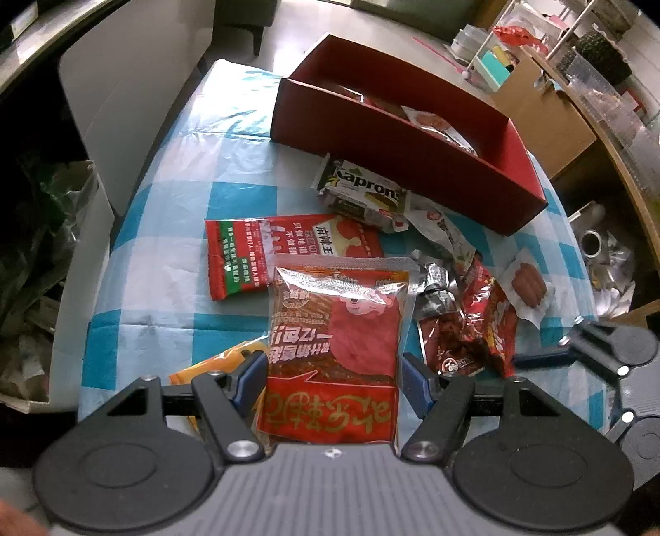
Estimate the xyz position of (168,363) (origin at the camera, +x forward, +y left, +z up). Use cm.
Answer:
(17.1, 10.4, -4.9)

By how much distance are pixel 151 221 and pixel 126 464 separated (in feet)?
0.67

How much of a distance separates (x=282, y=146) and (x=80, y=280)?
0.24 m

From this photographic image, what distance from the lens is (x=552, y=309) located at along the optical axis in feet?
0.97

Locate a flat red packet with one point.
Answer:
[264, 251]

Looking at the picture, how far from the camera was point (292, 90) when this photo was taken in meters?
0.21

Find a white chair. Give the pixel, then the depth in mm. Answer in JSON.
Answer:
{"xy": [136, 90], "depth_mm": 292}

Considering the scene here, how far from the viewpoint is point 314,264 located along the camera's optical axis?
16.6 centimetres

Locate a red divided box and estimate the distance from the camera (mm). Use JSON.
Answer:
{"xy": [395, 136], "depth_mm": 237}

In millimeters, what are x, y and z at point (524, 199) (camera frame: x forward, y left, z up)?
(257, -194, 88)

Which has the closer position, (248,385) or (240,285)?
(248,385)

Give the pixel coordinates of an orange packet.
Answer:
[218, 364]

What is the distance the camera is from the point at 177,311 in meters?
0.18

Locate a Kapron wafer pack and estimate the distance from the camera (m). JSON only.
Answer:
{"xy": [363, 193], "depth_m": 0.238}

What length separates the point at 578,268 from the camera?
35.0cm

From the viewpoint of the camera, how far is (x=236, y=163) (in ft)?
0.79

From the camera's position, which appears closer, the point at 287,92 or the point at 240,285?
the point at 240,285

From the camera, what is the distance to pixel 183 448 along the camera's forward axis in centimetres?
5.5

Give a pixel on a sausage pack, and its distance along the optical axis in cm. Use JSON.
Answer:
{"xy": [527, 286], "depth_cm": 27.4}

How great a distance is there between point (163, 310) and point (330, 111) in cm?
20.1

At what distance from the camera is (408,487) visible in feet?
0.16

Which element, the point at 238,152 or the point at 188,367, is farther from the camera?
the point at 238,152

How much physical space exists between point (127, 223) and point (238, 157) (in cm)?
11.2
